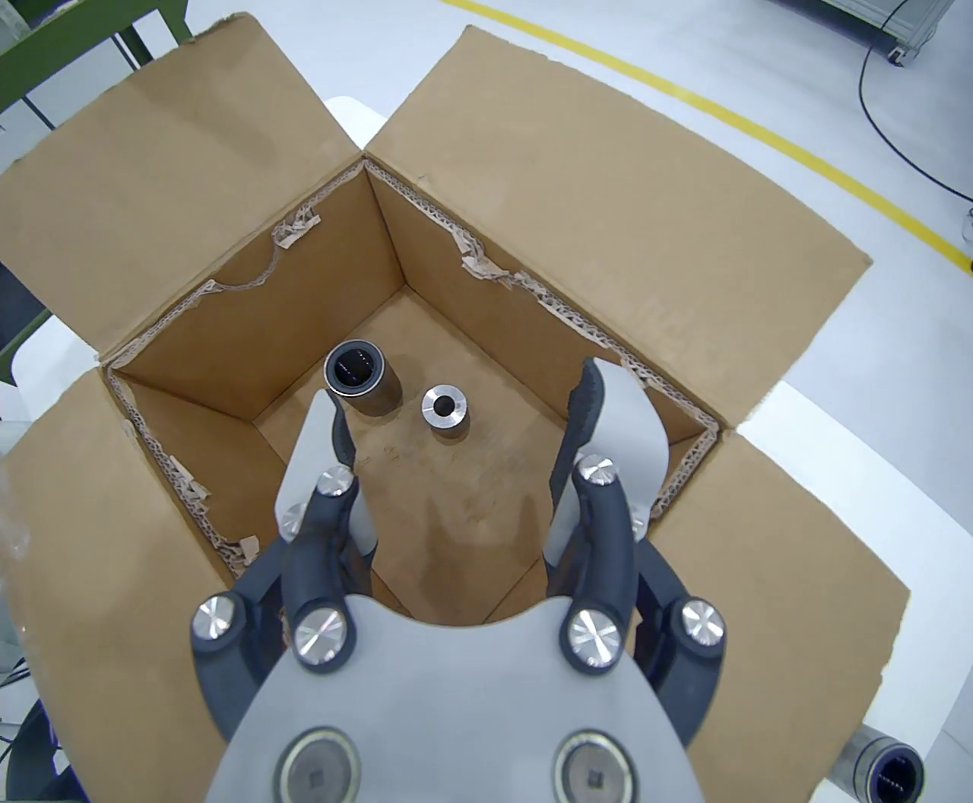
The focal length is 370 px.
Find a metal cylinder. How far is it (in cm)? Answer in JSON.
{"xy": [353, 375], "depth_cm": 32.4}
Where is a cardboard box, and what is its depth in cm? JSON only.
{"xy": [525, 221], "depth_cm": 22.0}
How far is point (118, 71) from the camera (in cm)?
154.5
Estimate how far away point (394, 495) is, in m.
0.330
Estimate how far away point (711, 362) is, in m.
0.186
